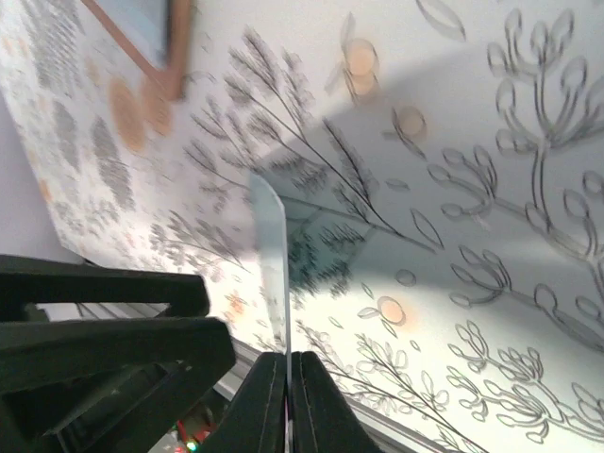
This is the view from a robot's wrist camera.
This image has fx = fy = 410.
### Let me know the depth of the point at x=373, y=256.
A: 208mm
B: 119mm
B

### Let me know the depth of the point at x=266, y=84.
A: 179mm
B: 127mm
B

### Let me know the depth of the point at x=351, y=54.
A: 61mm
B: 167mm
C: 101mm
C

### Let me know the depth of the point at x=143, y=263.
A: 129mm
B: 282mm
B

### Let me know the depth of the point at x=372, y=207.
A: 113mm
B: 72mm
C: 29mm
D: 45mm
A

